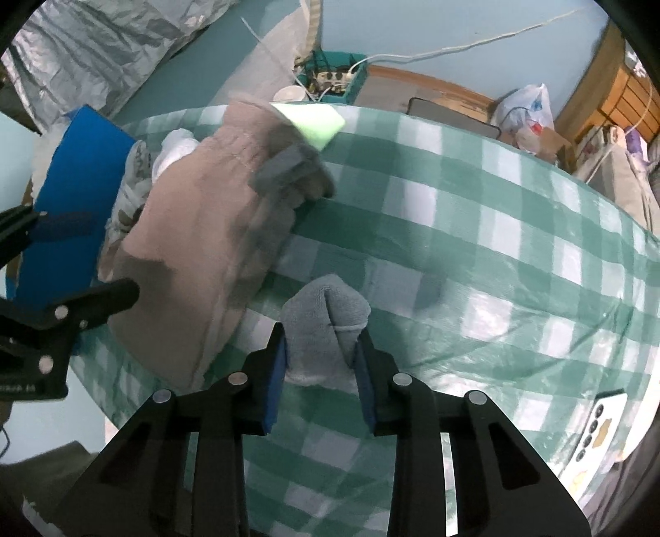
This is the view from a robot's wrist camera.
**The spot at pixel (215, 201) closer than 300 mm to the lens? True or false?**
True

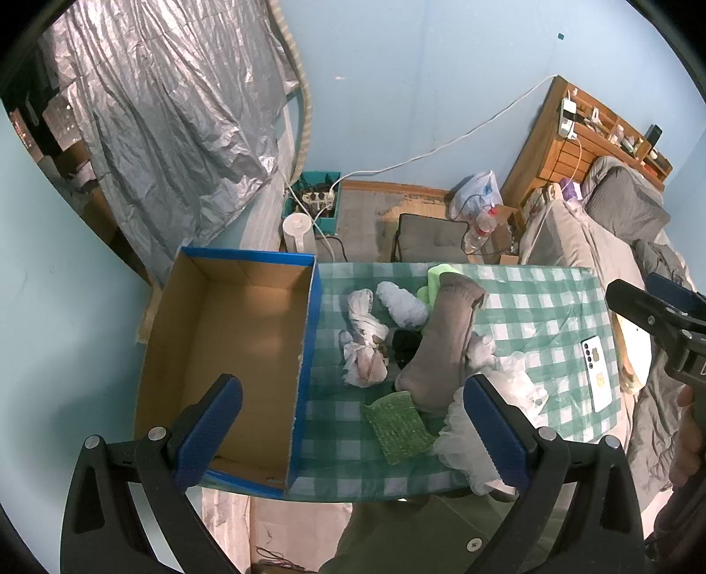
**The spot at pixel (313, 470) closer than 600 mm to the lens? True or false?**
True

